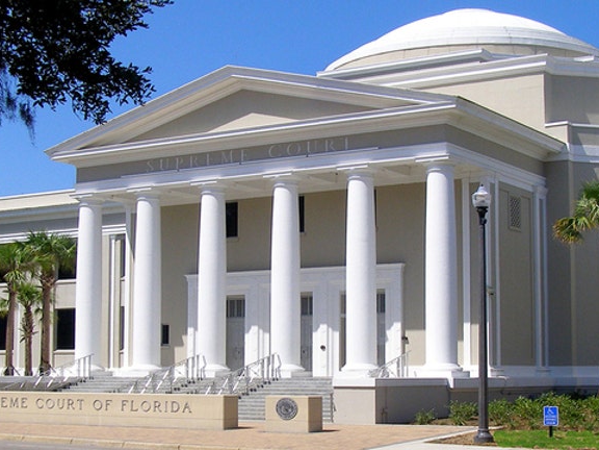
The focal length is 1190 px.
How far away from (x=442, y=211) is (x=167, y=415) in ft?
31.3

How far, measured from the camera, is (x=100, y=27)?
41.0 feet

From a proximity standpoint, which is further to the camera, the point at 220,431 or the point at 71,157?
the point at 71,157

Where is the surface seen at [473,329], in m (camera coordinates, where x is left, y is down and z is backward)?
(-5.02, 3.01, -34.17)

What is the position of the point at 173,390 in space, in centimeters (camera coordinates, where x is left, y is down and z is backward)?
(375, 490, -3548)

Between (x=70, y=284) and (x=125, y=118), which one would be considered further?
(x=70, y=284)

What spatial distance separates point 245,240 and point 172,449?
1684 centimetres

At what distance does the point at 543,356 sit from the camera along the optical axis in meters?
37.4

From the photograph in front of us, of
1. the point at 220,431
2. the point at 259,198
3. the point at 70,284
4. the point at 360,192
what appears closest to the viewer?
the point at 220,431

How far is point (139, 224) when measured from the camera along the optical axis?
1509 inches

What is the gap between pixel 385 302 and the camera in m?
36.9

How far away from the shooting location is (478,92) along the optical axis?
133 feet

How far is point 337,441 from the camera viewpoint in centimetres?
2492

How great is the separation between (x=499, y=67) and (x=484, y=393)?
18.2m

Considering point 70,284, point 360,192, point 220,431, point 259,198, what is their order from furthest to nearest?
point 70,284
point 259,198
point 360,192
point 220,431

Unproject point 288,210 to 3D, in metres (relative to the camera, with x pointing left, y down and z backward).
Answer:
(0.32, -0.41, -35.15)

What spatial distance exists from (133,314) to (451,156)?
14212 millimetres

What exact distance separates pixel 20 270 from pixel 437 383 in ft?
63.2

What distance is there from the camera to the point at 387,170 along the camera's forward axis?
3466 cm

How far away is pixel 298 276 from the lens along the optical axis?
115 feet

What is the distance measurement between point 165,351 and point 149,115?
8.33 m

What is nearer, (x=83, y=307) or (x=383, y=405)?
(x=383, y=405)

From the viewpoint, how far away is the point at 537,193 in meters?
37.8
